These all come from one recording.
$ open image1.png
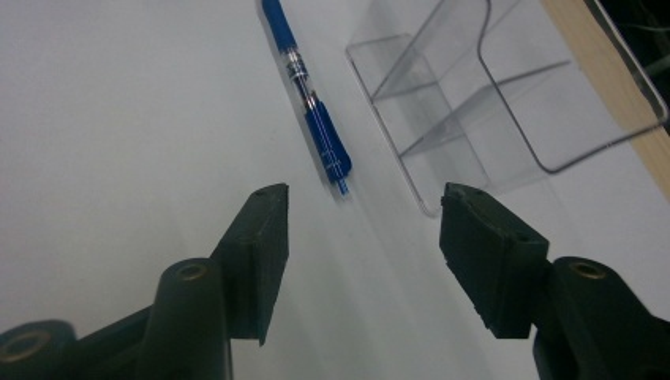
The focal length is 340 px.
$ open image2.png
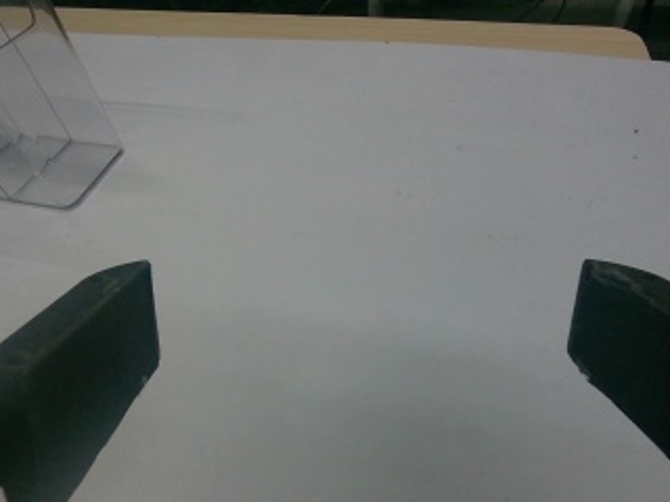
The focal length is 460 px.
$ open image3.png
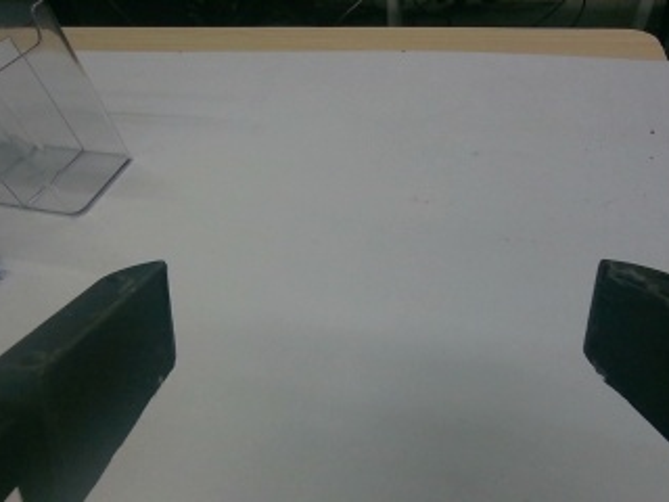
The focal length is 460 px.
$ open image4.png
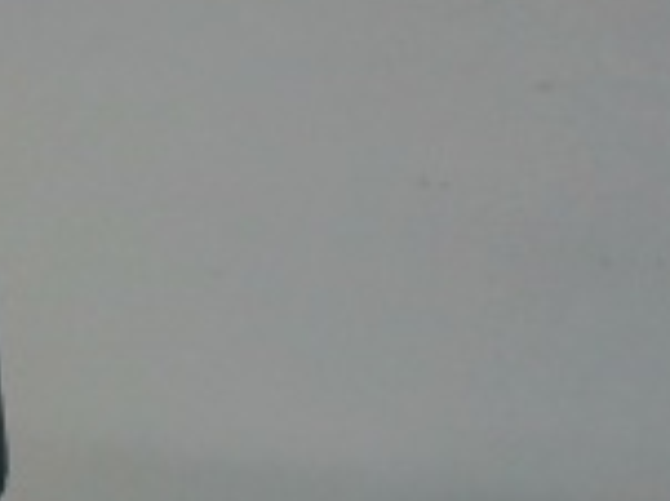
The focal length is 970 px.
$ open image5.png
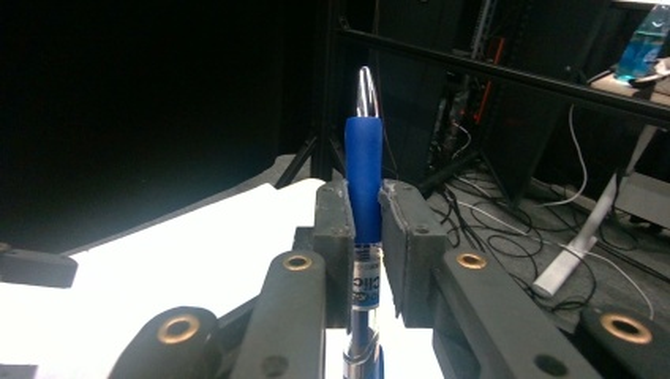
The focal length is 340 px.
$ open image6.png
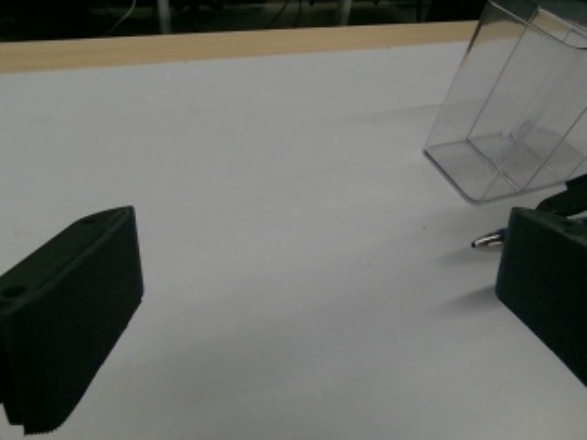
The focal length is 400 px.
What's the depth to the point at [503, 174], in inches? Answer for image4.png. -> From the look of it, the point at [503, 174] is 10.0 in from the camera.
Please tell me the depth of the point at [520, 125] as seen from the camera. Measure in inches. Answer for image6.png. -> The point at [520, 125] sits 8.4 in from the camera.
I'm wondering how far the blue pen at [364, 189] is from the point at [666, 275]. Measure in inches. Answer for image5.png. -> The direct distance between the point at [666, 275] and the blue pen at [364, 189] works out to 70.7 in.
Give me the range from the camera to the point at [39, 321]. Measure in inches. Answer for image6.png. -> In camera coordinates, the point at [39, 321] has a depth of 2.5 in.
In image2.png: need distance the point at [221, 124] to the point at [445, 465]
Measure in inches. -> The 3D distance between the point at [221, 124] and the point at [445, 465] comes to 9.3 in.
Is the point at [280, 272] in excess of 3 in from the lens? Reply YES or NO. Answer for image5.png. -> NO
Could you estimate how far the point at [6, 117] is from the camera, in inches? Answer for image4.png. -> The z-distance from the camera to the point at [6, 117] is 11.5 in.
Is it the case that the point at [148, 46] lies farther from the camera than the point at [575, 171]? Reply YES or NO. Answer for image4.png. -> YES
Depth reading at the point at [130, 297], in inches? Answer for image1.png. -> Seen from the camera, the point at [130, 297] lies at a depth of 6.0 in.
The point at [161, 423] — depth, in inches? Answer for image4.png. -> The point at [161, 423] lies at roughly 8.3 in from the camera.
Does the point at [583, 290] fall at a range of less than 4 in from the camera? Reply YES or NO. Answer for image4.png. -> NO
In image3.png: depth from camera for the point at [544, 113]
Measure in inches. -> The distance from the camera to the point at [544, 113] is 11.0 in.
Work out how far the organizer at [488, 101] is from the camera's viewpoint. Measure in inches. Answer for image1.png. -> The scene depth at the organizer at [488, 101] is 9.5 in.
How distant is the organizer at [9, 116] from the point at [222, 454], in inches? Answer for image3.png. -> The distance of the point at [222, 454] from the organizer at [9, 116] is about 7.5 in.
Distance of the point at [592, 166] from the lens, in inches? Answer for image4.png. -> Relative to the camera, the point at [592, 166] sits at a depth of 10.0 in.
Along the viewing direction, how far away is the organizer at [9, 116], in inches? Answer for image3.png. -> The organizer at [9, 116] is at a depth of 8.7 in.
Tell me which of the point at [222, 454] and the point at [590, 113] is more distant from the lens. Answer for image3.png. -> For the point at [222, 454] versus the point at [590, 113], the deeper object is the point at [590, 113].
